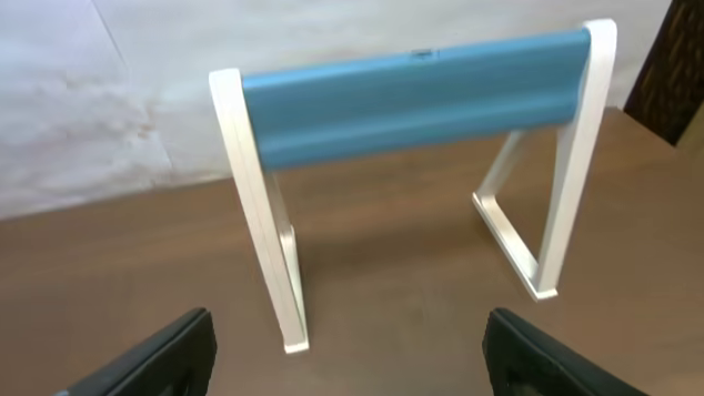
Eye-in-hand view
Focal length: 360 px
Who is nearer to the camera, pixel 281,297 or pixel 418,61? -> pixel 418,61
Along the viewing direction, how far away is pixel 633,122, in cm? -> 63.5 centimetres
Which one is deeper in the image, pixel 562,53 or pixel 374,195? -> pixel 374,195
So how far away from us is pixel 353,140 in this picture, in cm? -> 27.8 centimetres
